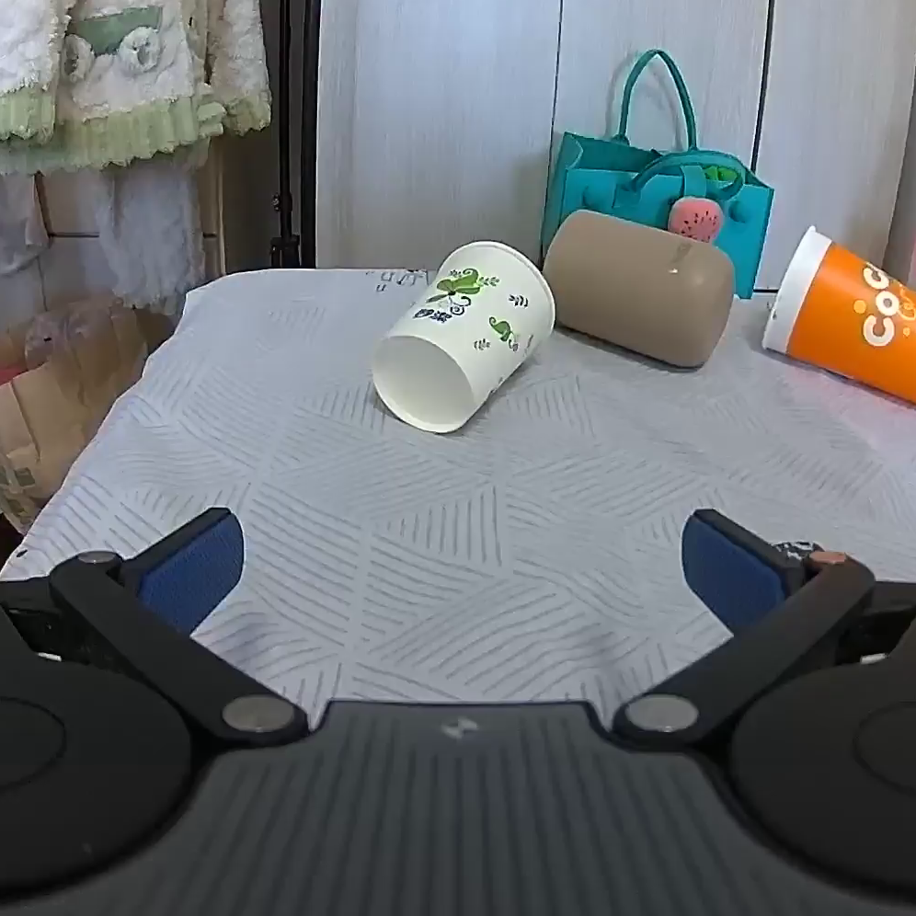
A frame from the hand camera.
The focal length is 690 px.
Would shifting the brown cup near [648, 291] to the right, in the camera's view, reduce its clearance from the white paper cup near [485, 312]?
no
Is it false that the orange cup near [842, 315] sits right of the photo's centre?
no
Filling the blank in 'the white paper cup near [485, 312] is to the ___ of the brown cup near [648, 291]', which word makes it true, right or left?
left
